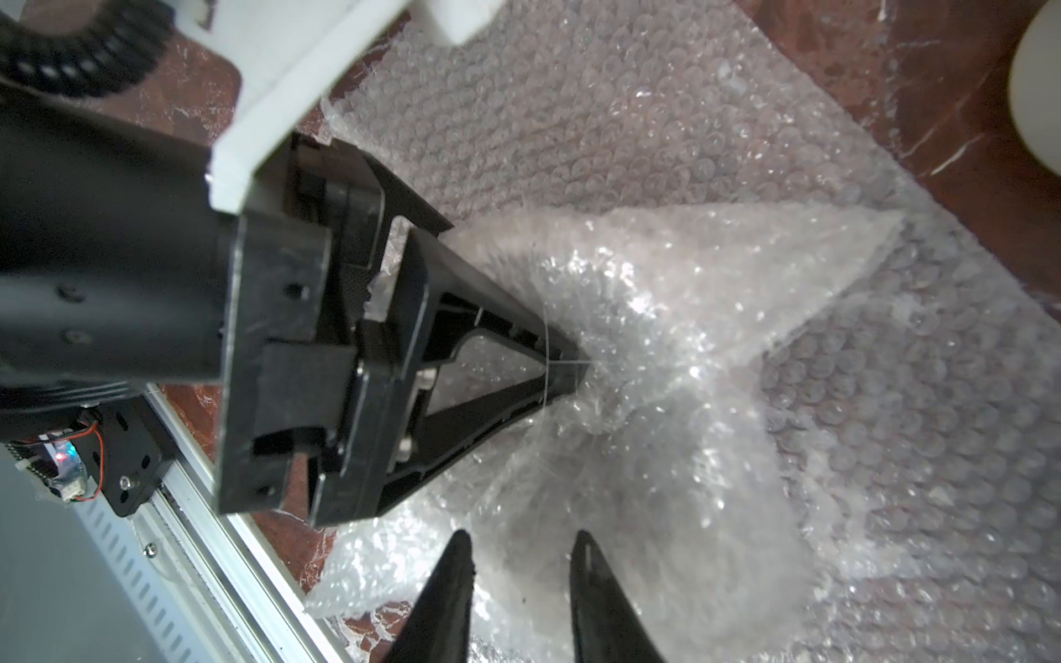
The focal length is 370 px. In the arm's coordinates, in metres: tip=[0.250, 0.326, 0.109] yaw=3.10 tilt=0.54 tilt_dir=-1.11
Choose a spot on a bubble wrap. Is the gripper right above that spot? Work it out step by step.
Bubble wrap: at (861, 402)
Where the gripper would land: (573, 441)
Gap right in the image ≈ 0.120 m
Gap up in the image ≈ 0.026 m
Image right, in the arm's axes = (cos(yaw), sin(yaw)) = (cos(3.10), sin(3.10)) = (-0.999, 0.042)
Image up, in the arm's axes = (-sin(yaw), cos(yaw)) = (-0.042, -0.999)
Move = gap right * image right + gap up * image up = 0.120 * (-0.999, 0.042) + 0.026 * (-0.042, -0.999) = (-0.121, -0.021) m
Target = tip + move = (0.250, 0.326) + (-0.121, -0.021) = (0.129, 0.305) m
Length of the move = sqrt((-0.121)^2 + (-0.021)^2) = 0.123 m
Lined up (within 0.02 m)? 0.123 >= 0.02, so no
